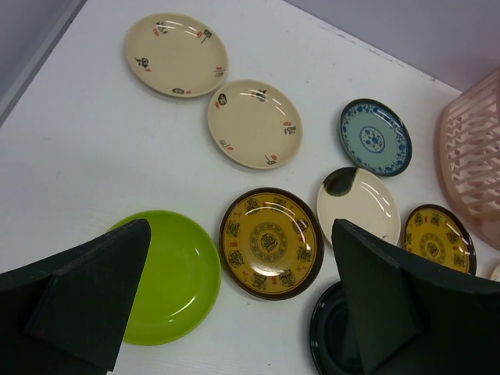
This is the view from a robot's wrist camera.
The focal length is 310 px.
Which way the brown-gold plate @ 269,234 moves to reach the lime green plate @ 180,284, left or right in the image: left.
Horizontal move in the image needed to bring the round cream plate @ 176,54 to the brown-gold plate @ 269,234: right.
